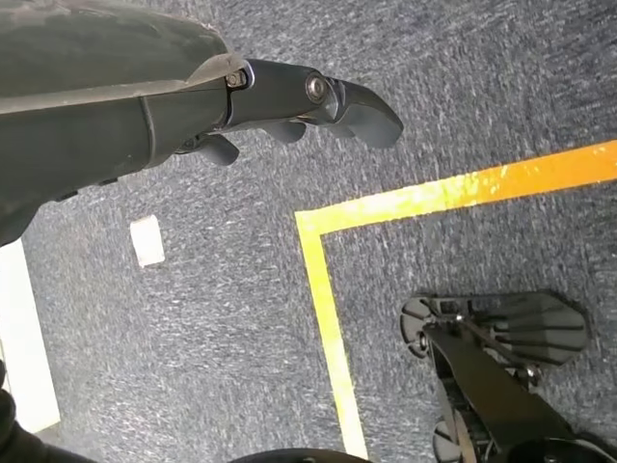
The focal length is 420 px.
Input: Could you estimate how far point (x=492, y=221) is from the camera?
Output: 19.6 inches from the camera.
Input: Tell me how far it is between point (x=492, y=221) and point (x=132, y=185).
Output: Best guess: 28.1 inches.
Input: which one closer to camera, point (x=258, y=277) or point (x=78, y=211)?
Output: The nearer one is point (x=258, y=277).
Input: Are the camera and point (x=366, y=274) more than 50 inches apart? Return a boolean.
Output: False
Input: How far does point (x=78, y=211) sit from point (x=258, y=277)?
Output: Just about 23.6 inches.
